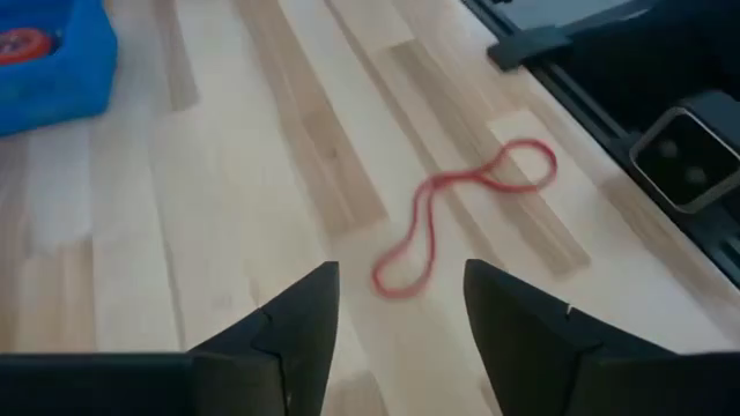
[request] Is the blue bin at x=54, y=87 left or right of the robot hand?
[reply] left
[request] Is the blue bin still farther away than 16 inches along the line the tool tip is pointing?
[reply] no
[request] up or down in the cam view to aim at the blue bin
[reply] up
